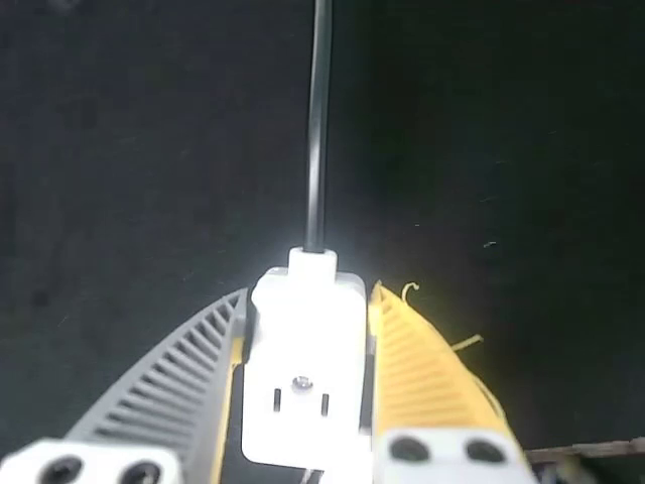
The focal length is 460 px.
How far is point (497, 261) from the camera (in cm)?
20.9
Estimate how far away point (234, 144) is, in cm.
18.2
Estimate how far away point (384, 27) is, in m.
0.166
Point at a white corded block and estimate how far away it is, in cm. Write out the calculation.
Position in the image: (305, 367)
Endpoints: (250, 353), (364, 363)
Apparent span = √((364 - 250)² + (363 - 353)²) = 114 px
Actual span ≈ 3.1 cm
Distance = focal length · actual span / apparent span = 460 · 3.1 / 114 = 12.5 cm
